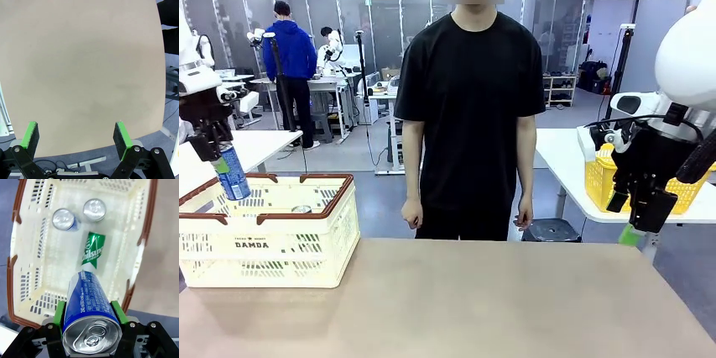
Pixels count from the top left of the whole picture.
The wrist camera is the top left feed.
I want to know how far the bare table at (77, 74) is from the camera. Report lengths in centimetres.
I'd estimate 41.5 cm.
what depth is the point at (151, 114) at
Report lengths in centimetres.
Approximately 50.6 cm.
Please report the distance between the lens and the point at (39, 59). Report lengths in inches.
Estimated at 15.0 in.
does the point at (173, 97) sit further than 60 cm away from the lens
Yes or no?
Yes
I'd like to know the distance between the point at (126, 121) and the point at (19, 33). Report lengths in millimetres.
Best guess: 482 mm.
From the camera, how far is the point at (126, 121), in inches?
About 19.2 in from the camera.
